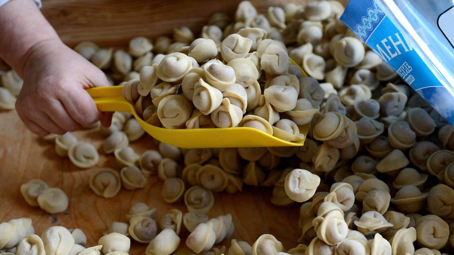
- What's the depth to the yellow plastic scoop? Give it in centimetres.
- I'd say 73.0 cm.
